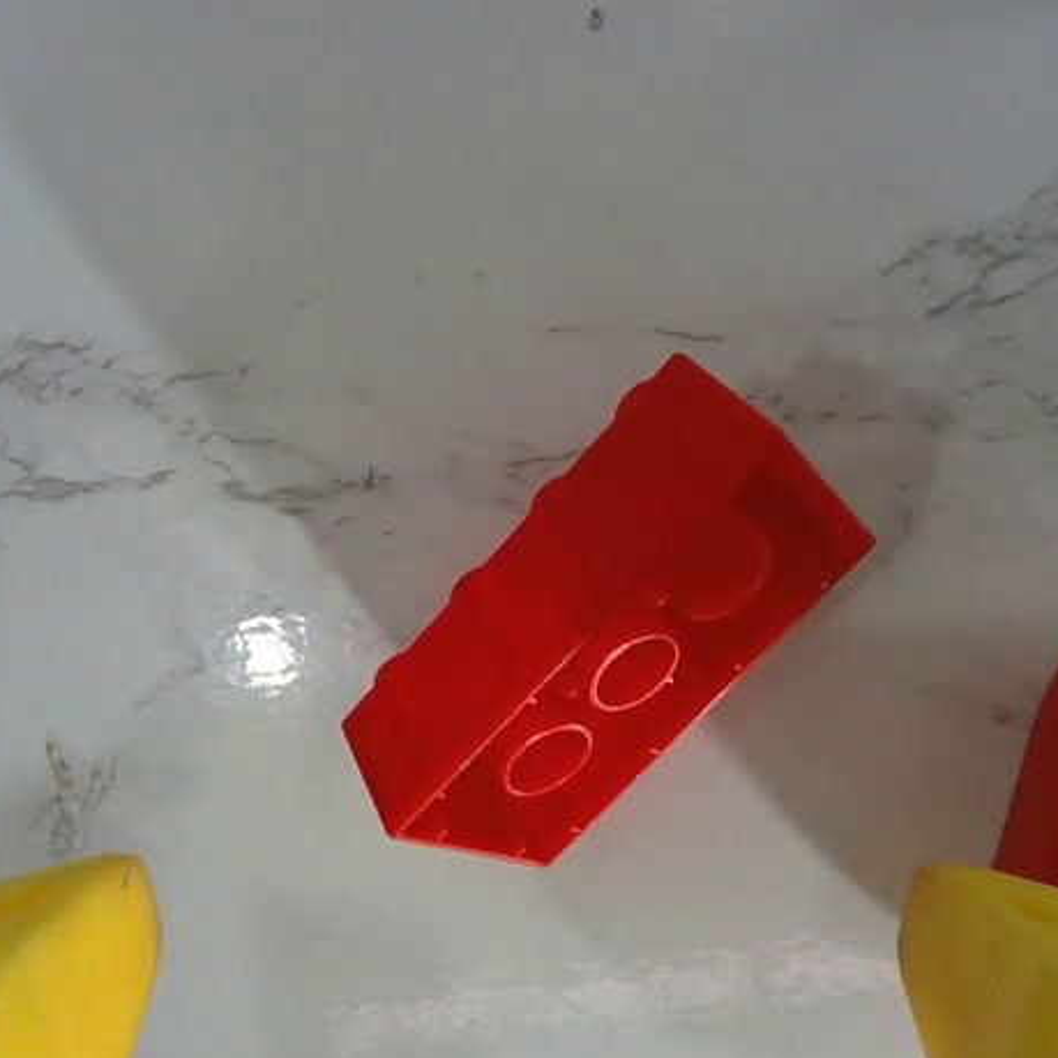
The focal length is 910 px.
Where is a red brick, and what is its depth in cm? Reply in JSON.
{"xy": [618, 614], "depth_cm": 10.2}
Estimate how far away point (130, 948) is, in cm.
8.9
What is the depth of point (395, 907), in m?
0.144
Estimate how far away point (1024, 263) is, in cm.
11.8
